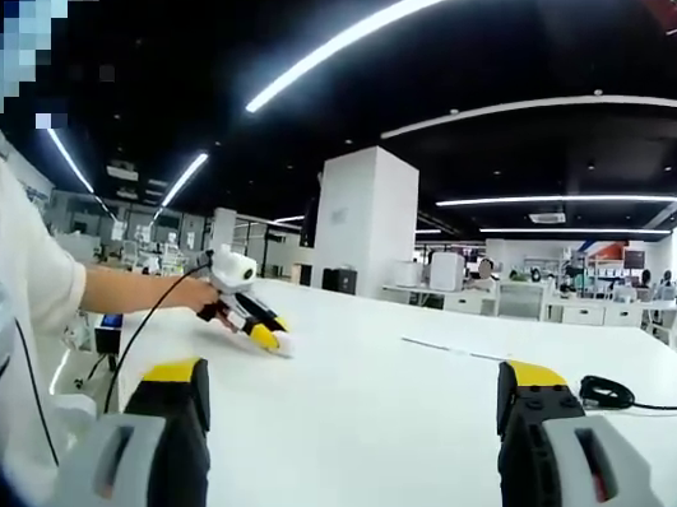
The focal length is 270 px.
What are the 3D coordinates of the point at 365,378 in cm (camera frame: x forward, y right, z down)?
(35.8, 3.7, 18.1)

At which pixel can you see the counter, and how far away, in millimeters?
(363, 422), 236 millimeters

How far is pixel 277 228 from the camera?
5.471m

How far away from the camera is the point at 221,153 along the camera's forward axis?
4.116m

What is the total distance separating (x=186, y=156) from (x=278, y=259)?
2782 mm

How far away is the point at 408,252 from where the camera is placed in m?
3.833

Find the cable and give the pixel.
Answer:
(608,392)

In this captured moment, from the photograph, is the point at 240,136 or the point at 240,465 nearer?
the point at 240,465

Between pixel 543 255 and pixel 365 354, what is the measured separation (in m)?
6.554

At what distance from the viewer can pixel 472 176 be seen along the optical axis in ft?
13.365

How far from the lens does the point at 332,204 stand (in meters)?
3.837

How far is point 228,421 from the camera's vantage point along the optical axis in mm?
205

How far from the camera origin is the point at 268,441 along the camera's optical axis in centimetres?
18.6

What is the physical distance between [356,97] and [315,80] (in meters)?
0.507

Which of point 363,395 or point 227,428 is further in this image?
point 363,395

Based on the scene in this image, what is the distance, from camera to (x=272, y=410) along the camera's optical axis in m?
0.243

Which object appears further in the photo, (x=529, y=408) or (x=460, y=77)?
(x=460, y=77)

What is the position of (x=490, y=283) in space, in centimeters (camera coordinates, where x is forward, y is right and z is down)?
(358.7, 227.4, 46.1)

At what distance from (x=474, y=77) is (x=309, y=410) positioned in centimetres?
289.7
